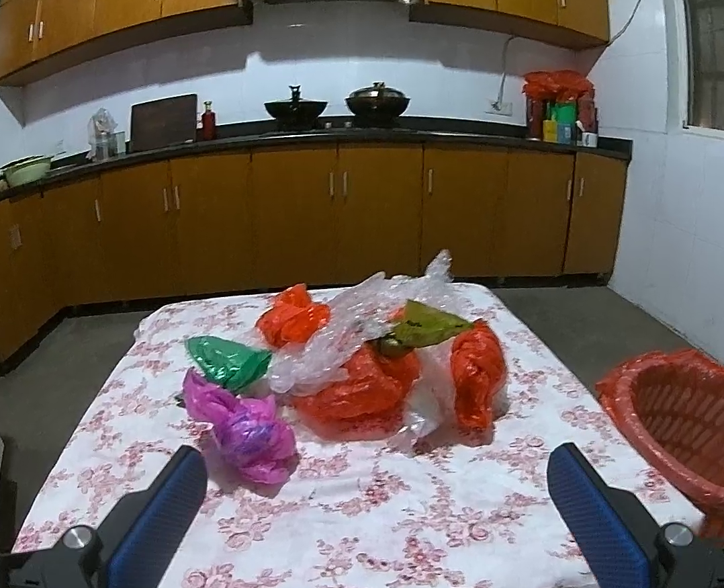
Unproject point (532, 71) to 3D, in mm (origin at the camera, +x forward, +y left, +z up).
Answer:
(2132, -1026, 1406)

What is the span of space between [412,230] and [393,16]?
4.280 feet

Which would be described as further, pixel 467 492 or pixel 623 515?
pixel 467 492

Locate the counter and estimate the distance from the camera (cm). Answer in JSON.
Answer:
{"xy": [292, 135], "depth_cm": 165.7}

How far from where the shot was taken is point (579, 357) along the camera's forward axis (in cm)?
140.2

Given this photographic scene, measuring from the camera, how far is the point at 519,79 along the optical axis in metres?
2.149

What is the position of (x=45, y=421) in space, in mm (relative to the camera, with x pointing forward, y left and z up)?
(1050, 1090, -394)

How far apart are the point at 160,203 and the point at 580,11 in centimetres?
242.1

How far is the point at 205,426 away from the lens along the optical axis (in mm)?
356

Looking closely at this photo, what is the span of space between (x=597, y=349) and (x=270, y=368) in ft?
4.945

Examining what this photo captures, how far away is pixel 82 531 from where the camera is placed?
2.44 inches

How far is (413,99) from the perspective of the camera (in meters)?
2.152

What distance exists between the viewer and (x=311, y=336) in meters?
0.369

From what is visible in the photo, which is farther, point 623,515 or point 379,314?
point 379,314

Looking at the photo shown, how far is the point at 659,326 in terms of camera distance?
1.626 meters

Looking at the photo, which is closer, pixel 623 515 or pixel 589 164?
pixel 623 515

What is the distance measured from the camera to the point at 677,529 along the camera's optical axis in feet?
0.183

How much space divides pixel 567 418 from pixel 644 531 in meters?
0.330
